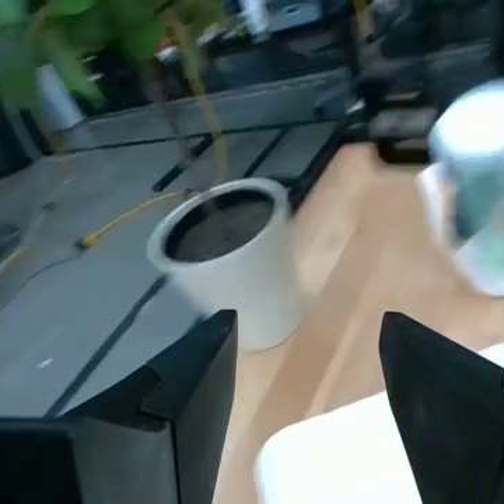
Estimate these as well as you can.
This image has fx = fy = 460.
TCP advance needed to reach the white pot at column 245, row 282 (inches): 10.8
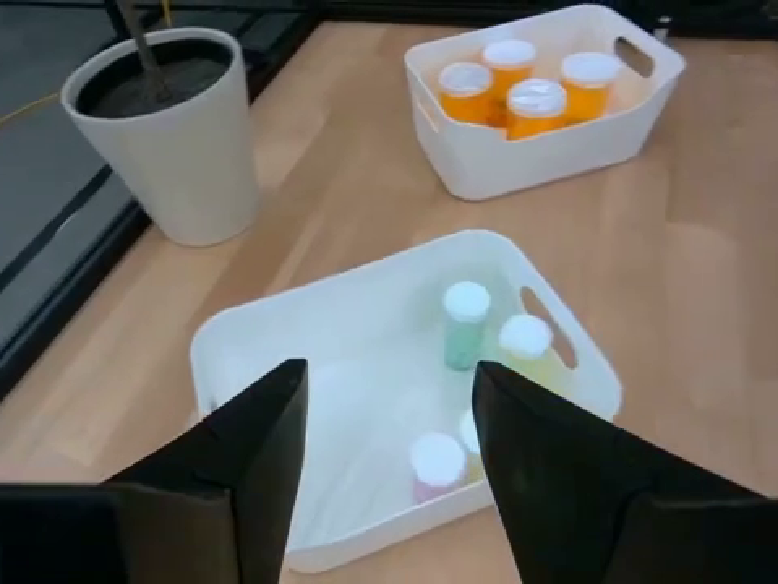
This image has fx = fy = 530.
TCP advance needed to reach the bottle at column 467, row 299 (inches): 7.7
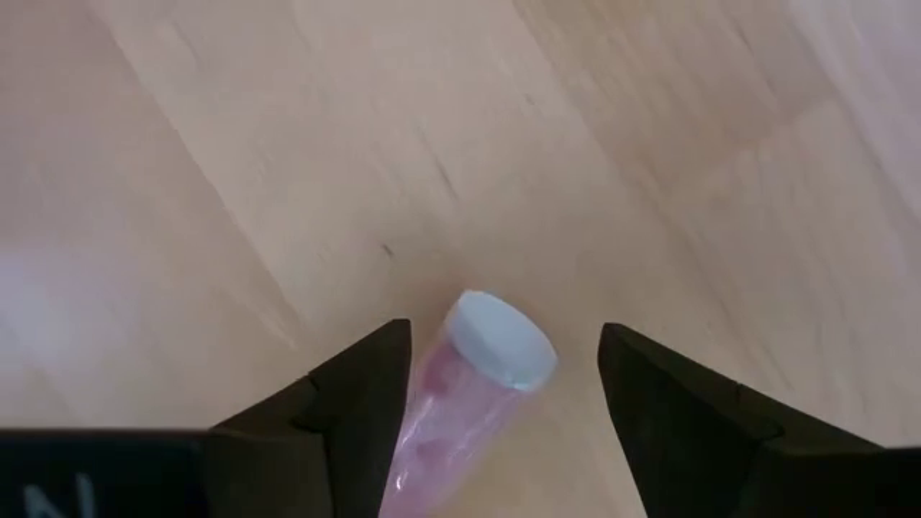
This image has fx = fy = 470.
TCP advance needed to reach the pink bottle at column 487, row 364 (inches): 0.3
